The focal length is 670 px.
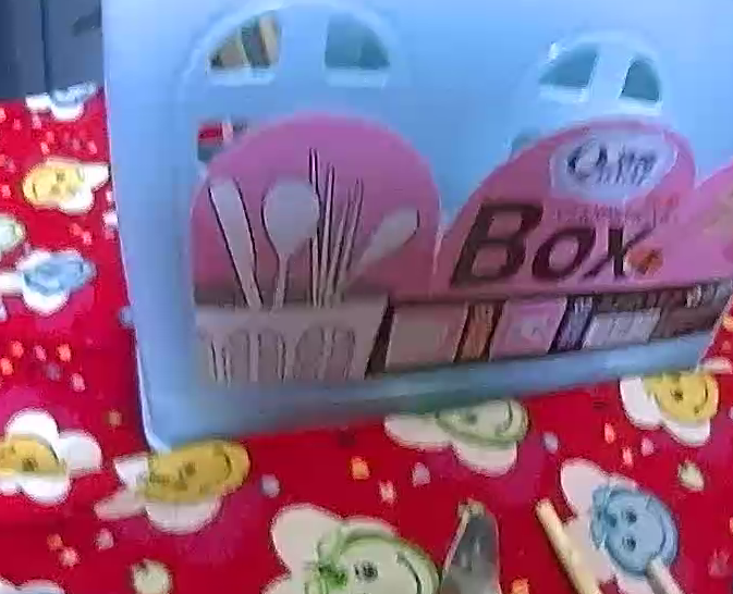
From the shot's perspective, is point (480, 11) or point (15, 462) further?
point (15, 462)

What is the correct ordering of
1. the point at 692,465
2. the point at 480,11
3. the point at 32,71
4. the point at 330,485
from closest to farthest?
the point at 480,11, the point at 330,485, the point at 692,465, the point at 32,71

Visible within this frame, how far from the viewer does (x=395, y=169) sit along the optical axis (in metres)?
0.131

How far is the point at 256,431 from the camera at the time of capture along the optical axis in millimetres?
171

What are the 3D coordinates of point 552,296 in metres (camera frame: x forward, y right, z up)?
(0.166, 0.046, 0.001)

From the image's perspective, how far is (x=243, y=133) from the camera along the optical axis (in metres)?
0.121

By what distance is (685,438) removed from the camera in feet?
0.604

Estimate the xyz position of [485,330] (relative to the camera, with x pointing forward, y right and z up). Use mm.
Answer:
(167, 29, -8)

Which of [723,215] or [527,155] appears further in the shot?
[723,215]

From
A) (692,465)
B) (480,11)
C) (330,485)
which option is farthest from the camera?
(692,465)

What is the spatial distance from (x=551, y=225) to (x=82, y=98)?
11.13 inches

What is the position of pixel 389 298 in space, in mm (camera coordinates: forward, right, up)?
(152, 5, 0)

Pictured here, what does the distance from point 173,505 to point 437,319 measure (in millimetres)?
75

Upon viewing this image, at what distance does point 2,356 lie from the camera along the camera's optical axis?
19.7 centimetres

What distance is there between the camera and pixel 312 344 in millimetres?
156

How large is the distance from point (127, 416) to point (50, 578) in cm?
6.4

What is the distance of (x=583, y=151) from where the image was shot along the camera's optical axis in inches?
5.16

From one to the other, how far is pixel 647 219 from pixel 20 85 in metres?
0.965

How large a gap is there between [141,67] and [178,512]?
0.094 m

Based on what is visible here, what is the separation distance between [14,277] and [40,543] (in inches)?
4.78

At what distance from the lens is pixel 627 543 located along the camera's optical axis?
0.154 m

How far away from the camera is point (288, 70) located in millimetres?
115
